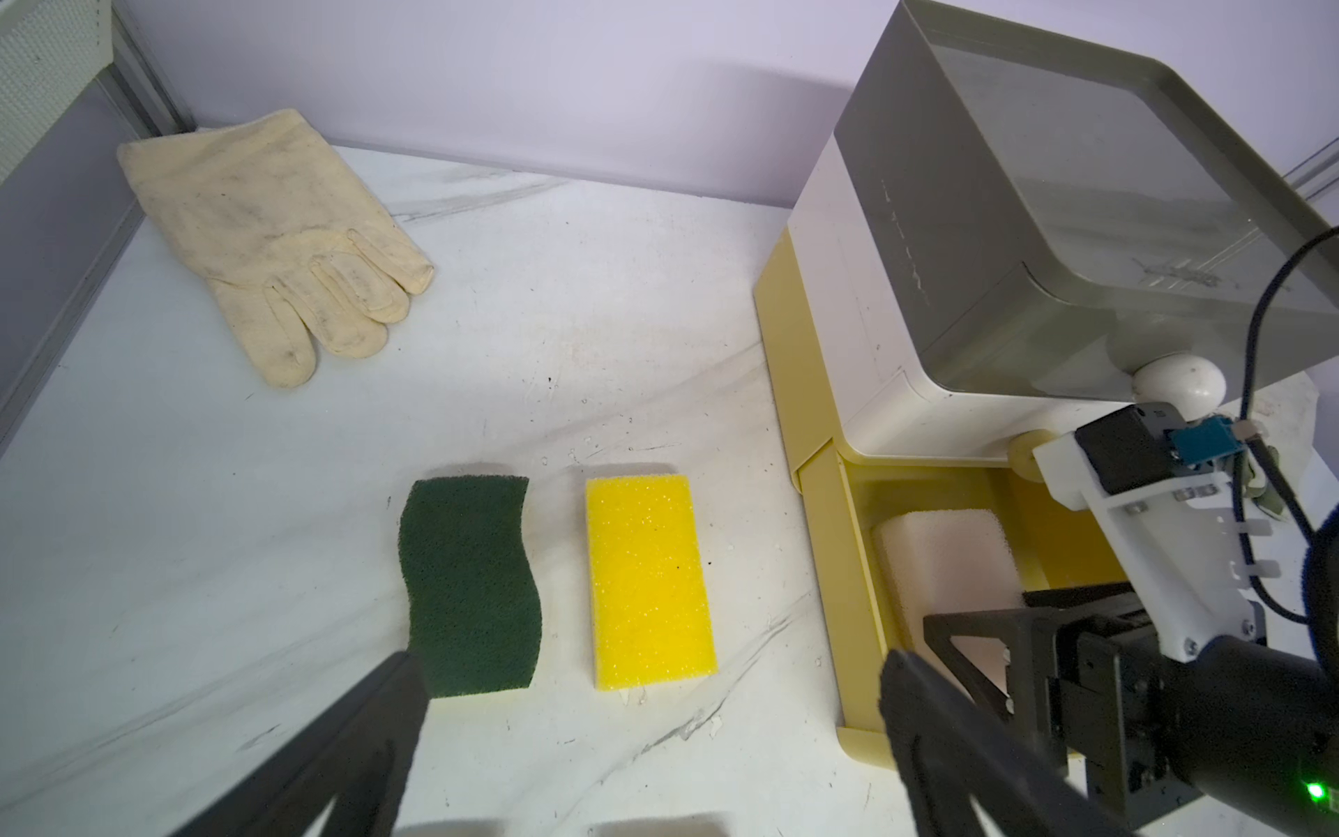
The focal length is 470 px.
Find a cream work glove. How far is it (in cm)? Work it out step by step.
Location: (282, 233)
Opposite edges: (203, 280), (355, 174)
Size in pixels = √((355 - 203)² + (280 - 174)²) = 185 px
True size ≈ 13.7 cm
Distance = focal length · true size / size in pixels = 470 · 13.7 / 185 = 34.8 cm
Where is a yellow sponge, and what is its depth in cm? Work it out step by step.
Location: (649, 580)
Opposite edges: (590, 585), (704, 577)
Size in pixels = √((704 - 590)² + (585 - 577)²) = 114 px
True size ≈ 7.0 cm
Distance = focal length · true size / size in pixels = 470 · 7.0 / 114 = 28.9 cm
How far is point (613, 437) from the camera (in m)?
0.345
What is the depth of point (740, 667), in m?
0.291
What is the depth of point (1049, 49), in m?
0.282
